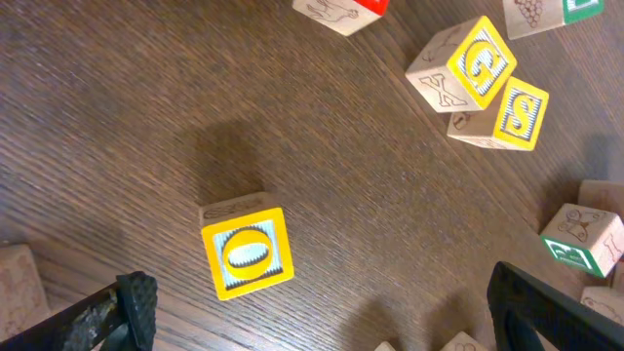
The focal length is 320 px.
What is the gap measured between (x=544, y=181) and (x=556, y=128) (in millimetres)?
37

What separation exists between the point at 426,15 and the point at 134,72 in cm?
14.4

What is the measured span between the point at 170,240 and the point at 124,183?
0.03 metres

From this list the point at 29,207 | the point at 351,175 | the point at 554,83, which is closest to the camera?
the point at 29,207

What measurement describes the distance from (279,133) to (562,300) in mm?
116

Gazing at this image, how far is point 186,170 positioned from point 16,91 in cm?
6.4

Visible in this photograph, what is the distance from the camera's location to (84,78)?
0.393 ft

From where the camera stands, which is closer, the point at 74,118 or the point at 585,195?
the point at 74,118

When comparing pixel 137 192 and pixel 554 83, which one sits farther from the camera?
pixel 554 83

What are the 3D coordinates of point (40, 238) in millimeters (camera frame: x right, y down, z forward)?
(-106, 24, 122)

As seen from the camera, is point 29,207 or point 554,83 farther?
point 554,83

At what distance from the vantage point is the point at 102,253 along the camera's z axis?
130 mm

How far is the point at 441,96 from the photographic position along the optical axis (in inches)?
6.28

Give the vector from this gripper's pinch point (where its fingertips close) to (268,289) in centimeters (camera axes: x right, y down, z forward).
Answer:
(-2.1, 2.2, 6.1)

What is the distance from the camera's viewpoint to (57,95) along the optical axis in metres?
0.12

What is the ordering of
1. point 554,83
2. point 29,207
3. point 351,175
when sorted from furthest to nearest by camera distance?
1. point 554,83
2. point 351,175
3. point 29,207

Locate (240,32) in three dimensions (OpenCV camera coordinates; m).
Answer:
(-0.031, -0.062, 0.137)

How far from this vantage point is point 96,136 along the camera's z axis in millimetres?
124

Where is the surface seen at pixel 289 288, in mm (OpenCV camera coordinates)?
(-12, 57, 160)

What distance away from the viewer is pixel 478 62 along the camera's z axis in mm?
142

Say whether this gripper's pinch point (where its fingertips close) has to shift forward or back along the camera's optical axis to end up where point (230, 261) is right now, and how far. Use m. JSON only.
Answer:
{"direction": "forward", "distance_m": 0.022}

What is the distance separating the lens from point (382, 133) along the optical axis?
6.55 inches

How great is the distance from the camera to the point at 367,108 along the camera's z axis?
0.530 feet

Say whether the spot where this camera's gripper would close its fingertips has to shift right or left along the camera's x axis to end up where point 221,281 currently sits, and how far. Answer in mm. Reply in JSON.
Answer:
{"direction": "left", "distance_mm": 32}

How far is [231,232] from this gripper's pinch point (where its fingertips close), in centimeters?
3.7

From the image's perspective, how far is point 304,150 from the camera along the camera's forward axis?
0.503 ft
